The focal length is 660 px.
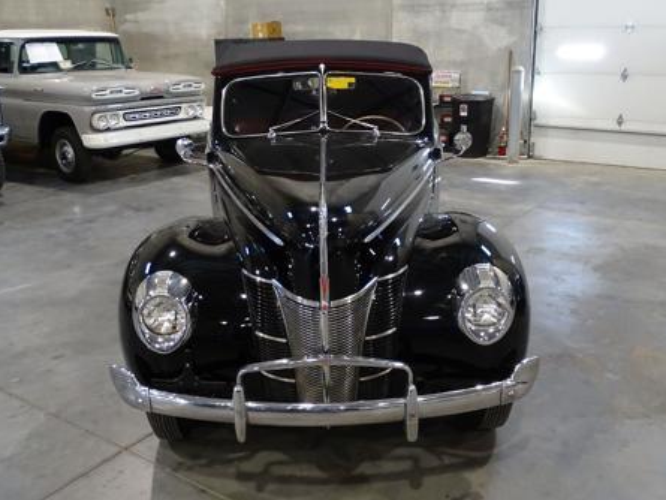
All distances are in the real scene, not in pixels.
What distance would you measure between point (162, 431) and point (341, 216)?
44.2 inches

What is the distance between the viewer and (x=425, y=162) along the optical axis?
10.1 feet

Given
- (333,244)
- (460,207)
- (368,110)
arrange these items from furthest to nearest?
(460,207) > (368,110) > (333,244)

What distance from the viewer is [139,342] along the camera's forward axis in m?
2.27

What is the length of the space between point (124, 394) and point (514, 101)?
706 cm

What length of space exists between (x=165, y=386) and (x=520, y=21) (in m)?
7.67

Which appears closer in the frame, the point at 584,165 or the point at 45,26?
the point at 584,165

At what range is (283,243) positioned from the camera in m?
2.27

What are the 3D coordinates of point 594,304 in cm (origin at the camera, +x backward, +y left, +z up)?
(-398, -160, -33)

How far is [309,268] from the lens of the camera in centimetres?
218

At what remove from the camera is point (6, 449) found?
2723mm

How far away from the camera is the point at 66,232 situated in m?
5.76

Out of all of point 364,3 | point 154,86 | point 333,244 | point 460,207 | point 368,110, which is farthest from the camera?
point 364,3

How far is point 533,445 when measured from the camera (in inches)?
104

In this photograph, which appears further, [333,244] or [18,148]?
[18,148]

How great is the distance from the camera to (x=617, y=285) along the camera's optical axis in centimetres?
428

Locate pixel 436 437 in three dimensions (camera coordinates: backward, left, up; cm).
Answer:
(-268, -42, -76)

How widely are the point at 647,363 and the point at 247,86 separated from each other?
2.45 metres

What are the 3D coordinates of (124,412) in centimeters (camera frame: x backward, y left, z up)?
(-296, 92, -72)

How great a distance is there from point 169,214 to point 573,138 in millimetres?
5326

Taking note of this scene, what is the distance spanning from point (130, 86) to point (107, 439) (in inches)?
213

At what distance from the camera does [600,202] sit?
642cm

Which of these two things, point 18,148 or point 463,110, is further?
point 18,148
